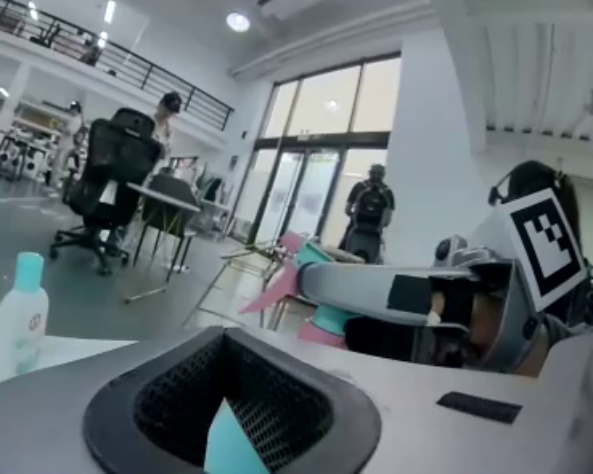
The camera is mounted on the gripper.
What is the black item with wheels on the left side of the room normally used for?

It is an office chair, normally used for sitting at a desk.

How far does the spot at <34, 256> lie from the point of view of this shot in feet? Answer in JSON.

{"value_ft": 0.4}

camera to the bottle at <23, 320> distance pls
(in feet) Answer in JSON.

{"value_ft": 0.4}

Let me check the distance from the spot at <106, 92> to the bottle at <23, 320>. (in feet) Answer in JSON.

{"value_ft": 20.2}

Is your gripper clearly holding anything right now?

No, I can't see anything clearly held in the gripper.

what is distance of the spot at <325, 217> to the camera
(in feet) Answer in JSON.

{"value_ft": 14.3}

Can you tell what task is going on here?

The exact task isn't clear, but a gripper-like device with a square black-and-white marker is being used near a bottle with a teal cap.

